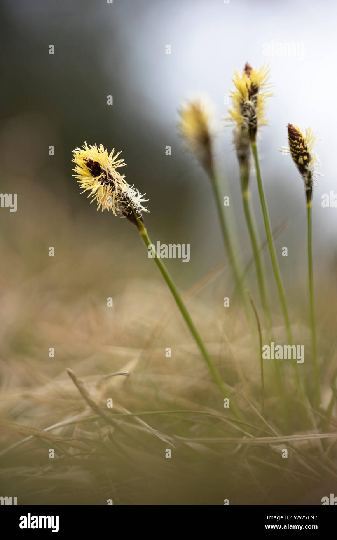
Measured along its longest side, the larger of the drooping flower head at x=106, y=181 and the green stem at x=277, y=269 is the green stem.
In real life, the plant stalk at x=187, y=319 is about 5.1 centimetres long.
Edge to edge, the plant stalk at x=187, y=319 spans 0.1 centimetres.
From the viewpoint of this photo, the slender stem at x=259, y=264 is 10.5 centimetres away.
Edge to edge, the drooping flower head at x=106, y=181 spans 1.1 centimetres.
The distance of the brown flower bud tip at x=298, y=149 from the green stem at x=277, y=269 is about 2.8 centimetres.
